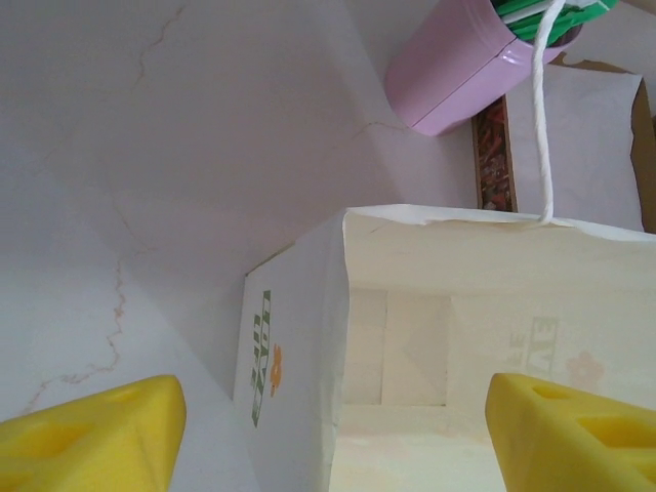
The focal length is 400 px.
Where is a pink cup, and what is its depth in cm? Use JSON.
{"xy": [463, 58], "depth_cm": 32.8}
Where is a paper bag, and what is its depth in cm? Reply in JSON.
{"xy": [400, 368], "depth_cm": 38.8}
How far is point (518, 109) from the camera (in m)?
0.431
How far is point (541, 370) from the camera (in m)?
0.285
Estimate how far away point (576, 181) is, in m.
0.452
